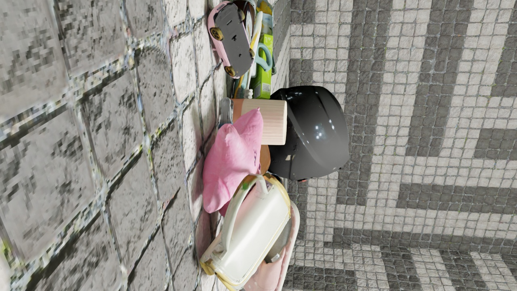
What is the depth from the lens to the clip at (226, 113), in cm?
61.0
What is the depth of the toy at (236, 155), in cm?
54.7
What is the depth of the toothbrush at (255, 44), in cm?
72.0
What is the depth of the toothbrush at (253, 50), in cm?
70.5
